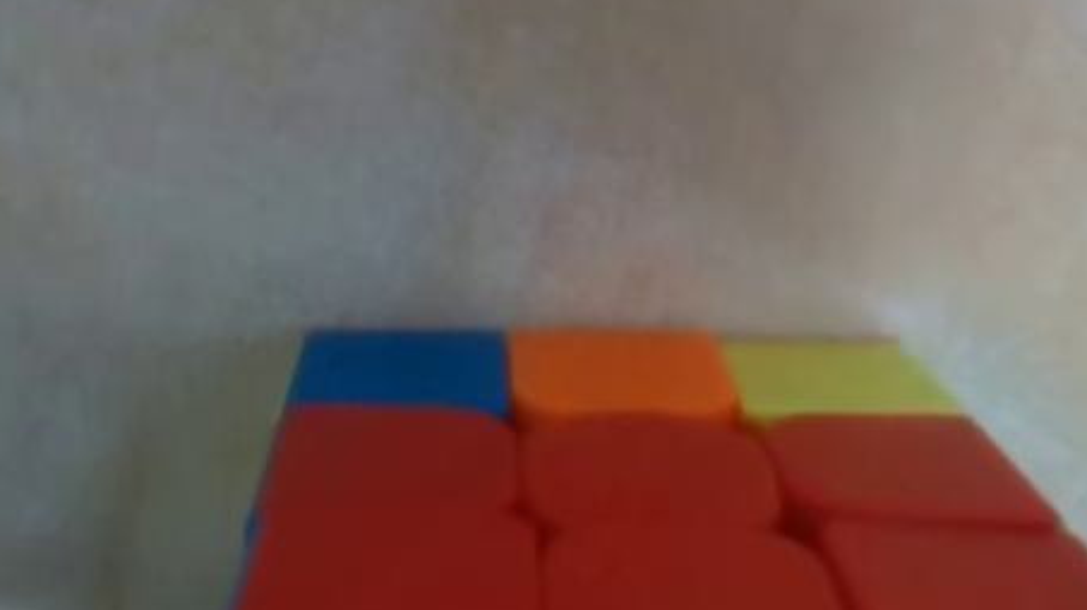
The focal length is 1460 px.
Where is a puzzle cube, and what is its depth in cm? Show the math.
Position in the image: (620, 467)
Edges: (524, 471), (771, 471)
Size in pixels = 771 - 524 = 247 px
Actual size ≈ 1.7 cm
Distance = focal length · actual size / size in pixels = 1460 · 1.7 / 247 = 10.0 cm
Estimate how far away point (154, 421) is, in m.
0.130
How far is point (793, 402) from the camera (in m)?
0.114
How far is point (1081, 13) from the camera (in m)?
0.121
